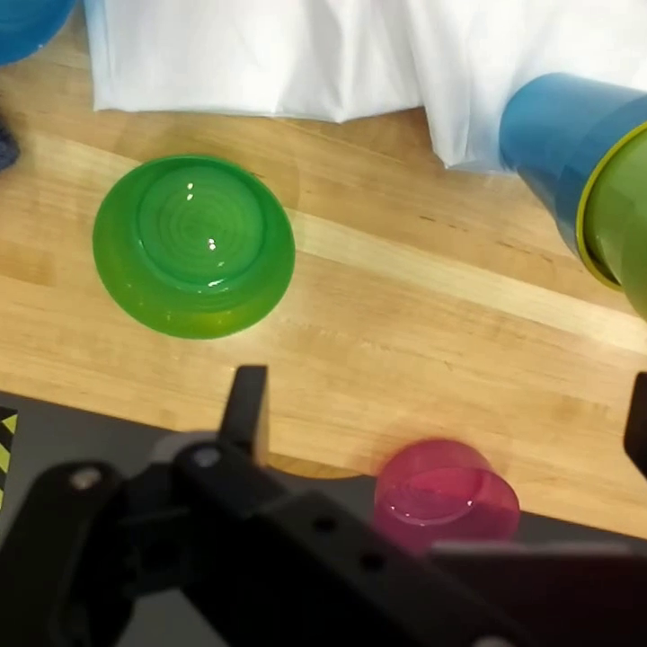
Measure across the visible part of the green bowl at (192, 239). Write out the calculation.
Real size ≈ 12.0 cm
Opposite edges: (93, 247), (294, 247)
Size in the image = 294 − 93 = 201 px
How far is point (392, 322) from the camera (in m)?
0.48
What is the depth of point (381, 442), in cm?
53.8
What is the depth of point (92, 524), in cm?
9.4
